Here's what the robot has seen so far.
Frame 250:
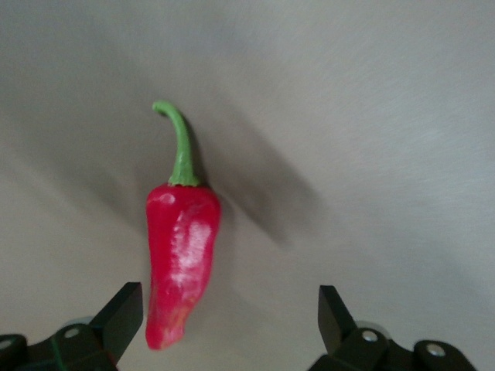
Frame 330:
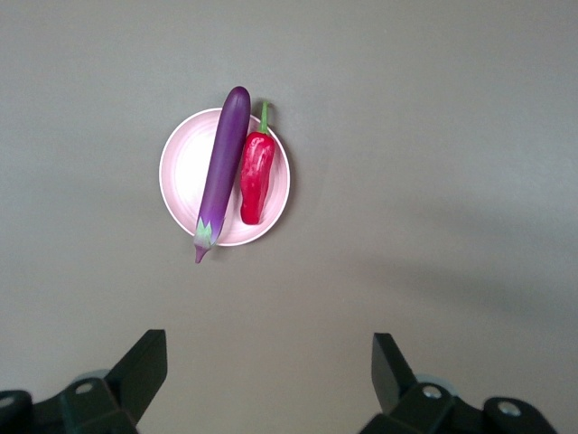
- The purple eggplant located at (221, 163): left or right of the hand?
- left
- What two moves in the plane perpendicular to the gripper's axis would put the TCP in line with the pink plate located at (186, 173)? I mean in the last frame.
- left by 150 mm, up by 102 mm
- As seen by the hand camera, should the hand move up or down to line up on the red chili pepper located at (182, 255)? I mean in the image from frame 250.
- up
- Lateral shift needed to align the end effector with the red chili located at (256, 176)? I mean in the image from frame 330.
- left by 37 mm
